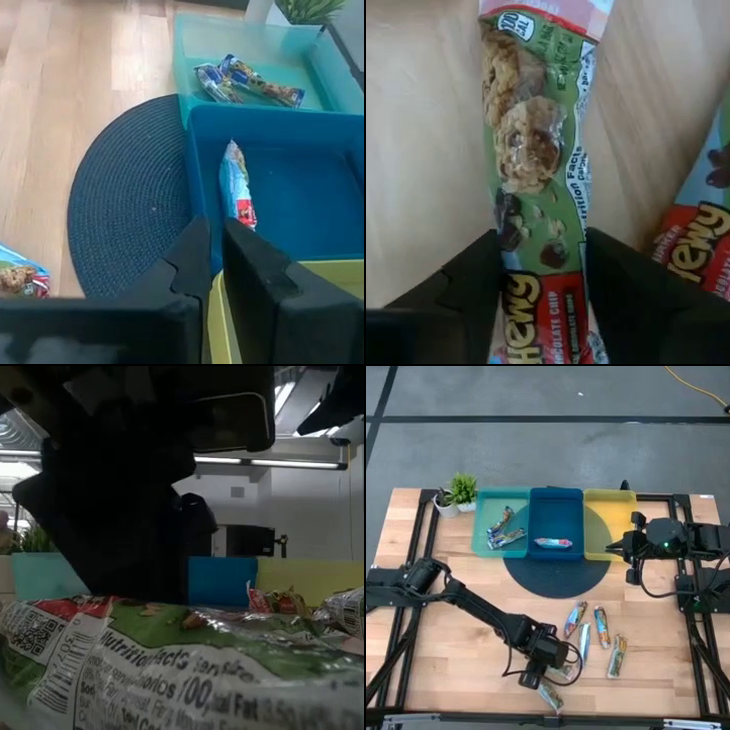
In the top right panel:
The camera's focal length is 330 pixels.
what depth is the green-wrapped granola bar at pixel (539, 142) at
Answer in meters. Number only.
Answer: 0.086
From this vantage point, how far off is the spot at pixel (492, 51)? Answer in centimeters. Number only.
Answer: 9.0
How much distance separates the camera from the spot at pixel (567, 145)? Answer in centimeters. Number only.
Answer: 8.9
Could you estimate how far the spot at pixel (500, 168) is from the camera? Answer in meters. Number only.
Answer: 0.086
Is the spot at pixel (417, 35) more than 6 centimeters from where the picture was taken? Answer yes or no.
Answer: yes
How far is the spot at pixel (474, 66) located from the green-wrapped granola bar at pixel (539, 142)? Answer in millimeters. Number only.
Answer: 40
